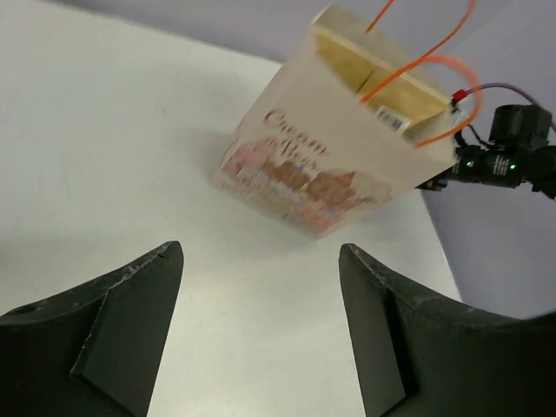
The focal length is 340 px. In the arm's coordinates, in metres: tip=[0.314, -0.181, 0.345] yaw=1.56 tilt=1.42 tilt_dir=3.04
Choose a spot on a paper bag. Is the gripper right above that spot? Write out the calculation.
Paper bag: pixel (314, 158)
Going straight down, the gripper lands at: (128, 342)
Error right in the image ≈ 0.143 m
Error up in the image ≈ 0.199 m
Image right, in the arm's axes = (cos(yaw), sin(yaw)) = (cos(1.56), sin(1.56)) = (0.011, 1.000)
Image up, in the arm's axes = (-sin(yaw), cos(yaw)) = (-1.000, 0.011)
Move = error right × image right + error up × image up = 0.143 × (0.011, 1.000) + 0.199 × (-1.000, 0.011) = (-0.197, 0.145) m
Goal = tip + move = (0.314, -0.181) + (-0.197, 0.145) = (0.117, -0.036) m
Length of the move = √((-0.197)² + 0.145²) = 0.245 m
Lined up (within 0.02 m)? 0.245 ≥ 0.02, so no
